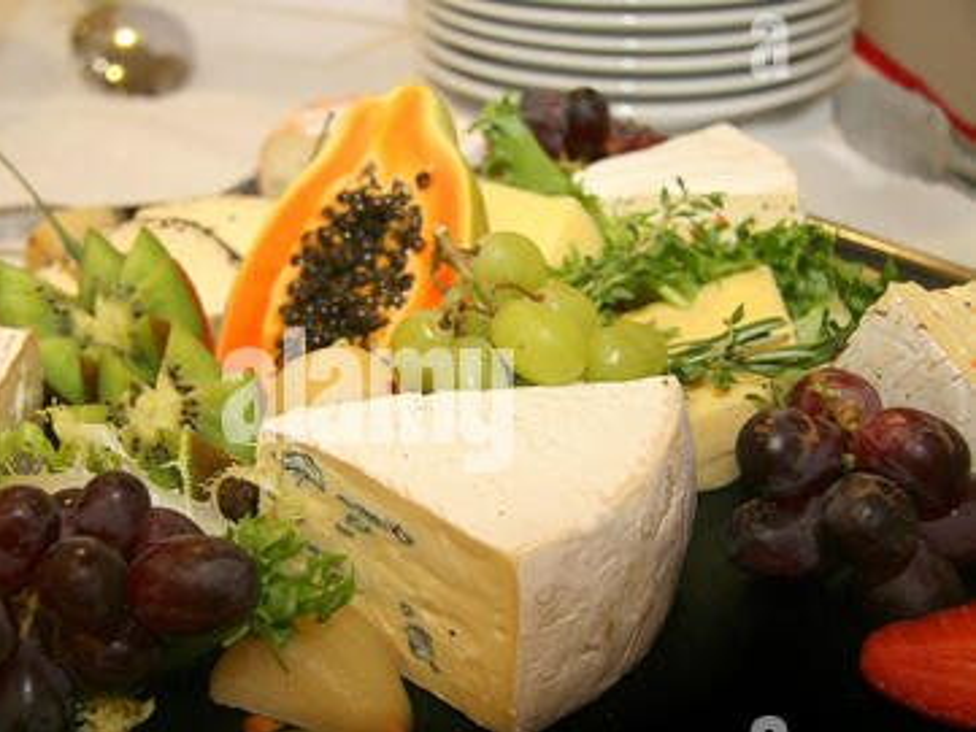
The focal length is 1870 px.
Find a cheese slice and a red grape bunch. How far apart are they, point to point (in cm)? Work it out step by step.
Cheese slice: pixel (498, 530), depth ≈ 53.0 cm
Red grape bunch: pixel (14, 617), depth ≈ 53.5 cm
Gap across the image ≈ 14.0 cm
Depth gap = 53.5 − 53.0 = 0.5 cm
Total distance = √(gap across the image² + depth gap²) = √(14.0² + 0.5²) = 14.0 cm
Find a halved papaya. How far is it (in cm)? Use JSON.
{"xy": [358, 230], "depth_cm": 69.4}
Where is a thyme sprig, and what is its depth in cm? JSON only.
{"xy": [750, 352], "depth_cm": 64.8}
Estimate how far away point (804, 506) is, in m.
0.586
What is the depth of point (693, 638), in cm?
58.5
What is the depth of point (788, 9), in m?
0.871
